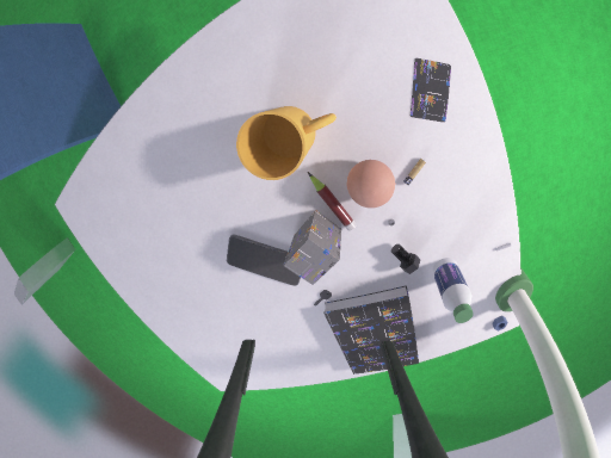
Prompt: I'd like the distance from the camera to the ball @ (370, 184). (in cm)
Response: Estimated at 32.5 cm.

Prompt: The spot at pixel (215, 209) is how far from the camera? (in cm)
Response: It's 45.2 cm away.

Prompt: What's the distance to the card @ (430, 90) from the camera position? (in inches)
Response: Roughly 12.2 in.

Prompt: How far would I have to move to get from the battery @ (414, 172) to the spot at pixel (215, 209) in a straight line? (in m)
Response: Somewhere around 0.330 m.

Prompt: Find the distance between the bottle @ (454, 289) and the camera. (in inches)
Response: It's about 14.4 in away.

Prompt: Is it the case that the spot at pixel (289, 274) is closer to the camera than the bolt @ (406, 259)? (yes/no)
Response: no

